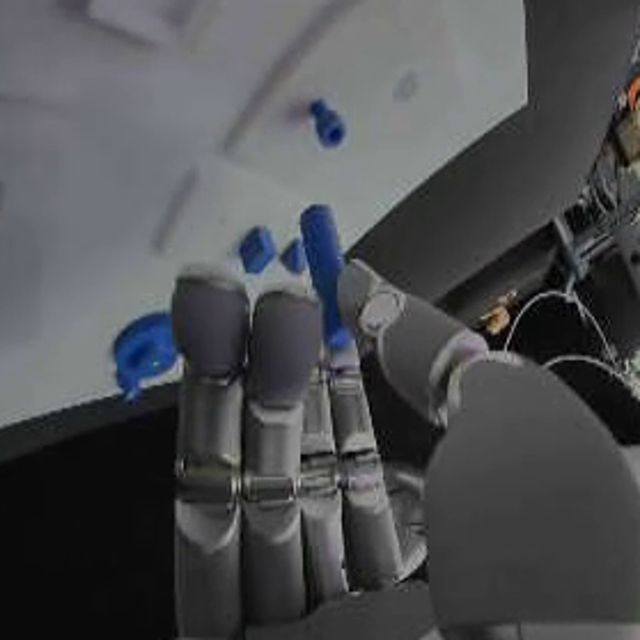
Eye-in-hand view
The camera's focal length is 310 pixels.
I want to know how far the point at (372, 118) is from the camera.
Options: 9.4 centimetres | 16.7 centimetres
16.7 centimetres

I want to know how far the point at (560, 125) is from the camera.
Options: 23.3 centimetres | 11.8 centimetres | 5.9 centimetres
23.3 centimetres

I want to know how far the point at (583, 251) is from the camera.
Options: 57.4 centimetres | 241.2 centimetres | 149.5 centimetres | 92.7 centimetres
92.7 centimetres

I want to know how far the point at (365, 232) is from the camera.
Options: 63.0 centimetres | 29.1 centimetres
29.1 centimetres

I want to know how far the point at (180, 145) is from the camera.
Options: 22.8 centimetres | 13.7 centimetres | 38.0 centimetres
13.7 centimetres

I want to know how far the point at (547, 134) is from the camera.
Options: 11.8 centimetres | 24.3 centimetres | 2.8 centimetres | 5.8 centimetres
24.3 centimetres

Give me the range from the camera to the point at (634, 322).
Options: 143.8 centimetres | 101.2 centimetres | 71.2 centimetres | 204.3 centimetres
71.2 centimetres

